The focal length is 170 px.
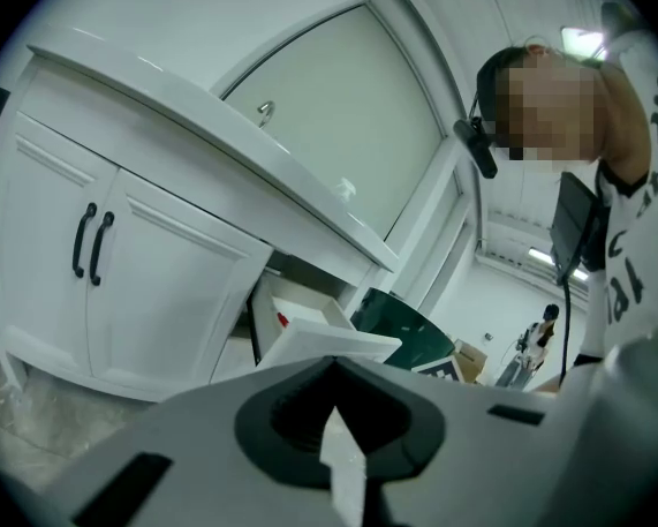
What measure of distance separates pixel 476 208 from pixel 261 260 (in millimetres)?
3370

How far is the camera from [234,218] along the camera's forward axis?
269mm

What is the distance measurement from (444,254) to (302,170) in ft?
7.994

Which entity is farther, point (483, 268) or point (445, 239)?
point (483, 268)

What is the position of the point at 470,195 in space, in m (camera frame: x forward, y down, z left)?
(2.057, -1.043, -2.087)

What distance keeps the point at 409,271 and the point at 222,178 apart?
85.66 inches

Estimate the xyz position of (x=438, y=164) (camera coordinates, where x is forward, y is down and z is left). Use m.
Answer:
(1.478, -1.038, -1.110)

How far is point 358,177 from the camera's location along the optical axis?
1151 mm

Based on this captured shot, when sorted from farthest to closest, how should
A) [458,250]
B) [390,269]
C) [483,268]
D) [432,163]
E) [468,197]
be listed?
1. [483,268]
2. [458,250]
3. [468,197]
4. [432,163]
5. [390,269]

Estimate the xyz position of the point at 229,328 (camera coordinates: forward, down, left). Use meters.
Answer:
(0.327, 0.134, 0.211)

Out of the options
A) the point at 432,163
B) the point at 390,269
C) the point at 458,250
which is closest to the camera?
the point at 390,269

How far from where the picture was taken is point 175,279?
24.2 centimetres

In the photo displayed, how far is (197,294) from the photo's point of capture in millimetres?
272

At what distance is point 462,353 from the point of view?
1958 millimetres

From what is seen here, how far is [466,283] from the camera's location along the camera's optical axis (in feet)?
10.865

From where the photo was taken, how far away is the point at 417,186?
1551 mm

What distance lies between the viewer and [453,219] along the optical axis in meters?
2.142

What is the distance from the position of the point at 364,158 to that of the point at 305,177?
1.071 metres

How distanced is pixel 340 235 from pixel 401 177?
4.432 feet

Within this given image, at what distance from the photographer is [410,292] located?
87.05 inches

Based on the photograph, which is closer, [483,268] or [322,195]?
[322,195]

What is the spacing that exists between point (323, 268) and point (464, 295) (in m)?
4.235
